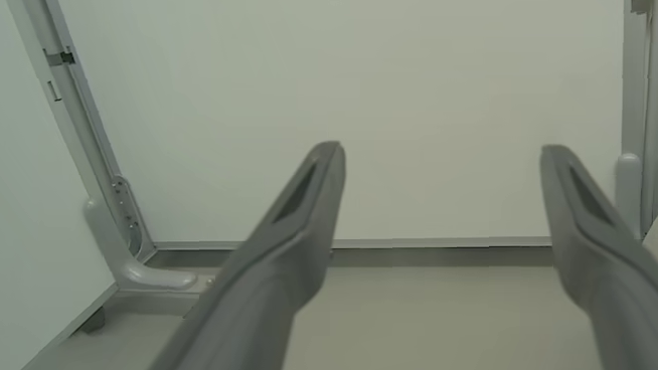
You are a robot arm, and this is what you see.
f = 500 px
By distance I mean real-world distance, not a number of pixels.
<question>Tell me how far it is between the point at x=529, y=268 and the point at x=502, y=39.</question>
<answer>43.9 cm.</answer>
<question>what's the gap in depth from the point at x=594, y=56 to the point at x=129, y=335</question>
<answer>35.6 cm.</answer>
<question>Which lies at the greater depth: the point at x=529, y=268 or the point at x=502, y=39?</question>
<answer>The point at x=529, y=268.</answer>
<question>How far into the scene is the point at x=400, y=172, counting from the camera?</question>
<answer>88.3 cm.</answer>
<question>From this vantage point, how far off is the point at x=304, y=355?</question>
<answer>87.4 cm.</answer>
